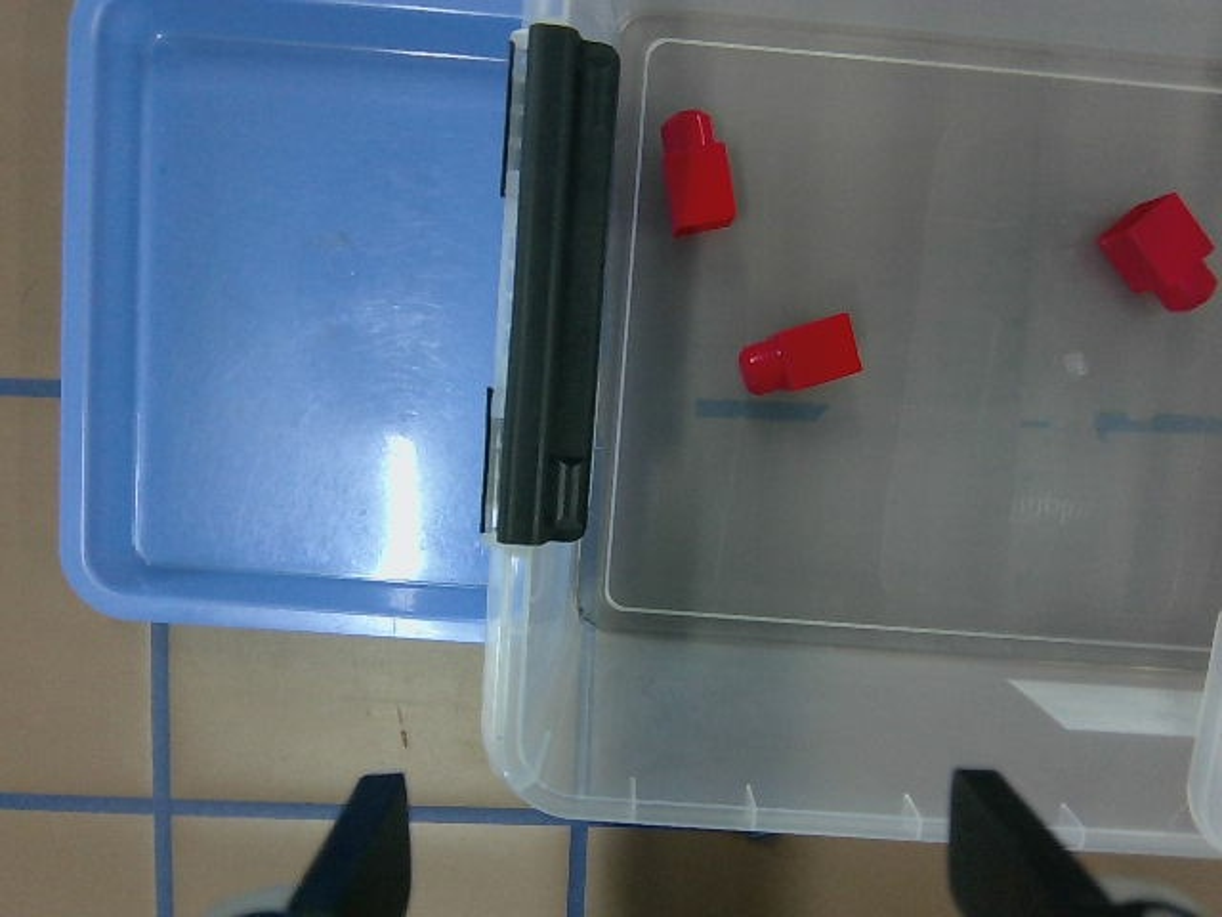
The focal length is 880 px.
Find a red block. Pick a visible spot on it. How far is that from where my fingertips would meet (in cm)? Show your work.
Where the fingertips would meet: at (684, 779), depth ≈ 16.0 cm
Red block: at (697, 161), depth ≈ 44.0 cm
Forward = object depth − fingertip depth = 44.0 − 16.0 = 28.0 cm
Right of the fingertips ≈ 2.7 cm
Down from the fingertips ≈ -20.6 cm
Straight-line distance = √(forward² + right² + down²) = √(28.0² + 2.7² + (-20.6)²) = 34.9 cm
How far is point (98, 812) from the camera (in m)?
0.505
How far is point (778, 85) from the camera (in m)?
0.471
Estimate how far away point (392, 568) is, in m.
0.494
